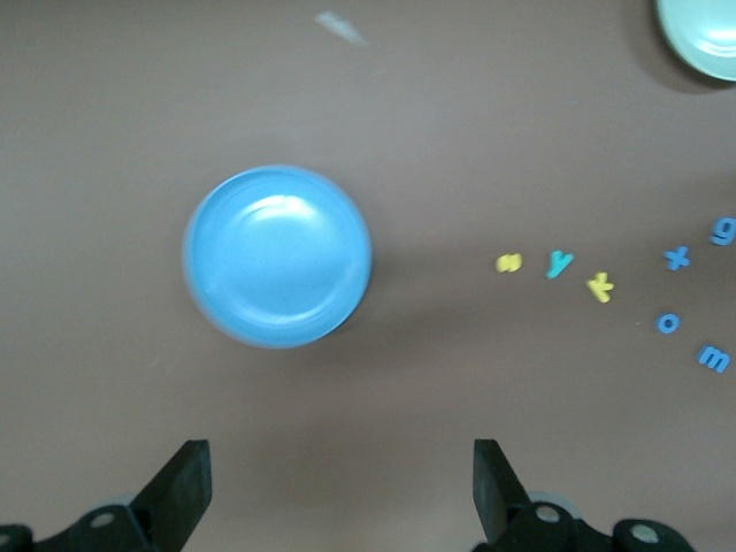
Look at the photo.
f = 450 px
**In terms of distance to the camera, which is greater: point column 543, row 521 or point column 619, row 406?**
Point column 619, row 406.

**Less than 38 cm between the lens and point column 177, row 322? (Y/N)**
N.

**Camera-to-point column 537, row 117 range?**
~48.9 cm.

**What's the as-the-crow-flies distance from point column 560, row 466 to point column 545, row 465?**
~2.0 cm.

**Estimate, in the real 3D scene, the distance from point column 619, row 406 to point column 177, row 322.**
~55.4 cm.

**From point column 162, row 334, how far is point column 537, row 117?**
~49.1 cm.

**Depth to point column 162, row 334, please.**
~51.7 cm.

